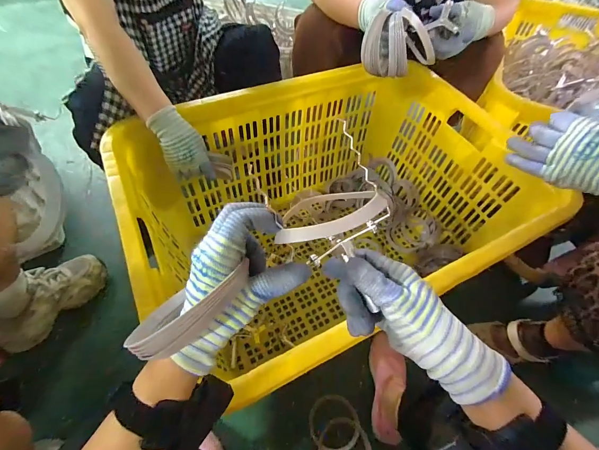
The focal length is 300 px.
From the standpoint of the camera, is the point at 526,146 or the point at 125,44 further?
the point at 125,44

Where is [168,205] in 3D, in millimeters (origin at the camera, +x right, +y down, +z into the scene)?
(-346, -52, 787)

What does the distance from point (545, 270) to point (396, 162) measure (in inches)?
21.00

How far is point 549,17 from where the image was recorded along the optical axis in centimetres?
122.9

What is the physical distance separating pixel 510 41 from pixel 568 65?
14.26 inches

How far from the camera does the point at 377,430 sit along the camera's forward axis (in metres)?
0.652

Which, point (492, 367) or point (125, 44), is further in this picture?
point (125, 44)

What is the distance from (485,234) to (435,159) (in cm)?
25.3

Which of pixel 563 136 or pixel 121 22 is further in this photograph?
pixel 121 22

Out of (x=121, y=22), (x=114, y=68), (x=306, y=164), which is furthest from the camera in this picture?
(x=306, y=164)

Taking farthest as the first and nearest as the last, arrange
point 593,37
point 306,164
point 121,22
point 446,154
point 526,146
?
point 593,37 → point 306,164 → point 446,154 → point 121,22 → point 526,146

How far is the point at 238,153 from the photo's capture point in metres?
0.802

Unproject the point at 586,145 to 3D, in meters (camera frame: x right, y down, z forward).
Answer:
(0.353, -0.098, 0.367)

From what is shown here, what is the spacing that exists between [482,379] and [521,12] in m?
1.608

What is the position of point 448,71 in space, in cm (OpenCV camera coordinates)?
(44.3, -45.4, 88.4)

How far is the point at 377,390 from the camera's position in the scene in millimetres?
696

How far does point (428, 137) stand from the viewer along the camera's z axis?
86.9 cm

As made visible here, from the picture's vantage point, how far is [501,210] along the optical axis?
0.748 meters

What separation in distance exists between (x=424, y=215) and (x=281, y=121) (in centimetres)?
54.3

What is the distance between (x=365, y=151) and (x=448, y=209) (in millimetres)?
346

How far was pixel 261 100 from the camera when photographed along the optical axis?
2.372 feet

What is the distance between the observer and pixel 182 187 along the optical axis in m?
0.796

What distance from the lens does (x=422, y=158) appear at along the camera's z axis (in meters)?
0.917
